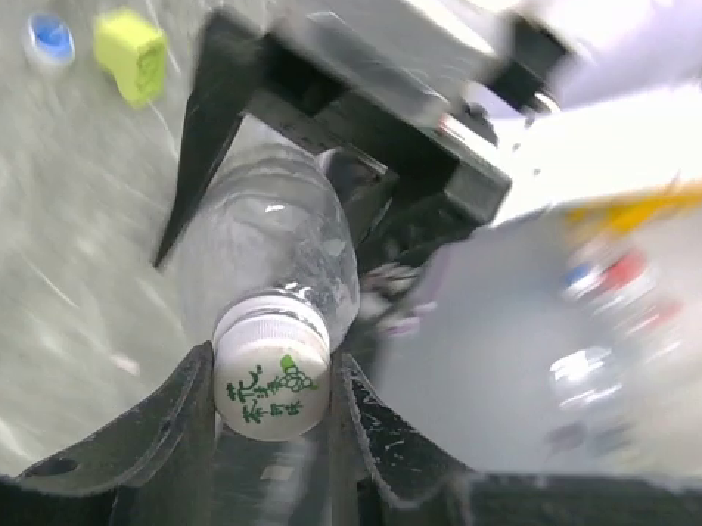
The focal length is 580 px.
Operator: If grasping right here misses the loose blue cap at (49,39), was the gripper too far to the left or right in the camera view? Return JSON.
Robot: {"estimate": "right"}
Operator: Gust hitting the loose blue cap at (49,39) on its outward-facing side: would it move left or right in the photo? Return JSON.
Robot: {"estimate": "right"}
